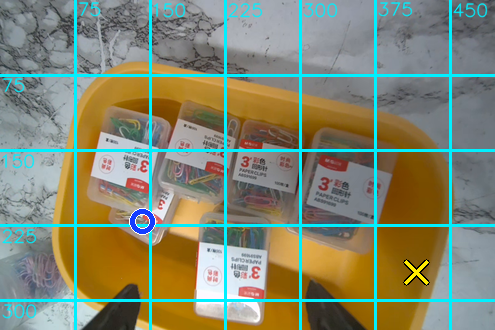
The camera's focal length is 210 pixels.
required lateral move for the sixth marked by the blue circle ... left
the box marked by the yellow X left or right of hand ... right
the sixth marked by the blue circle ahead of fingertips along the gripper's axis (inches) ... 3.3
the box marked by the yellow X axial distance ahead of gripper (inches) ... 1.2
